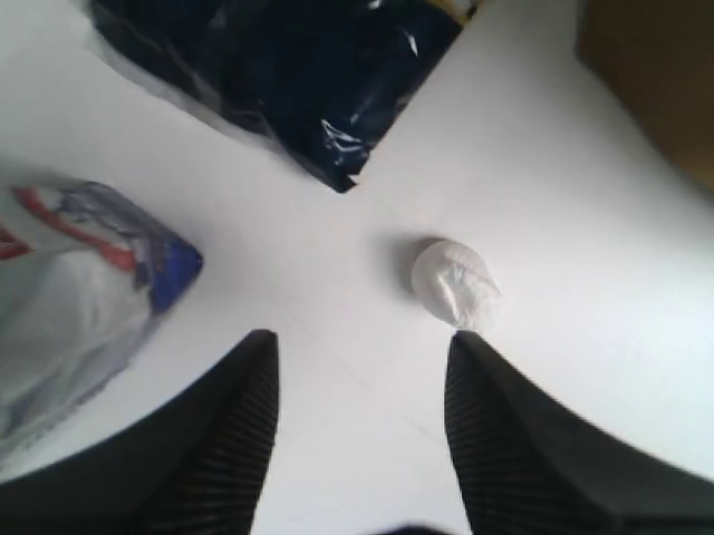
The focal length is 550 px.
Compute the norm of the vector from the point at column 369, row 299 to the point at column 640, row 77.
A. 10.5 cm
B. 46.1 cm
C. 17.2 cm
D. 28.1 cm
A
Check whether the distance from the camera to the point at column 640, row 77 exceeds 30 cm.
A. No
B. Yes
A
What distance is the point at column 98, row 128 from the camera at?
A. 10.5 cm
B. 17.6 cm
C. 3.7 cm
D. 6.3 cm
B
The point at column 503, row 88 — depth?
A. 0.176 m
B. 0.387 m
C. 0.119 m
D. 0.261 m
A
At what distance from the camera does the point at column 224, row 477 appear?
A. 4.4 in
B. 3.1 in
B
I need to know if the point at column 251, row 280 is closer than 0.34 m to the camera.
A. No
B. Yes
B
